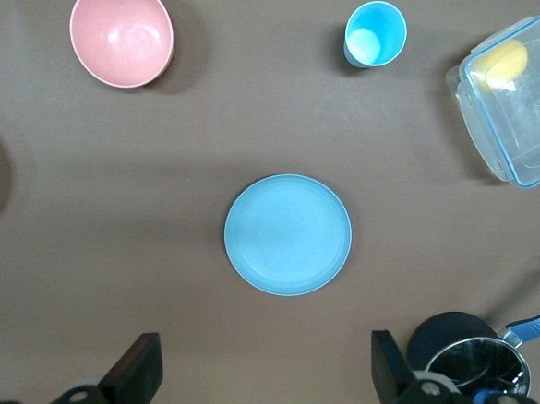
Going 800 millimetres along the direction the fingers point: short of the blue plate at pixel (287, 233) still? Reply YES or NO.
NO.
